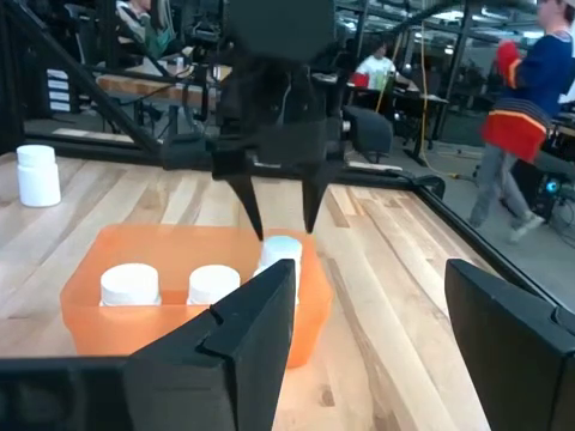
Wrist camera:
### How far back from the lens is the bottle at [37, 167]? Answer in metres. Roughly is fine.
approximately 0.47 metres

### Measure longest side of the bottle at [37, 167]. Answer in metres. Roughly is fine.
approximately 0.08 metres

